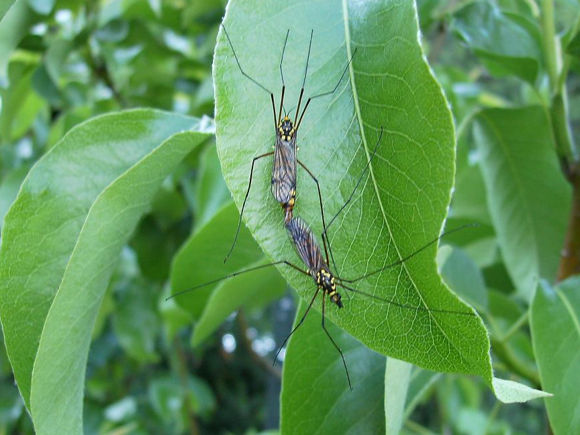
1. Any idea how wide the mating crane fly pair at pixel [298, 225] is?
0.047 m
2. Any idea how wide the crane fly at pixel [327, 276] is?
0.050 m
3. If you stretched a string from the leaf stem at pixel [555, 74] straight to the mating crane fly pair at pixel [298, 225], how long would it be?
0.087 m
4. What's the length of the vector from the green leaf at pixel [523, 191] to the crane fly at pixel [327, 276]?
0.100 m
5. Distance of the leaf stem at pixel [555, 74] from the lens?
0.222 m
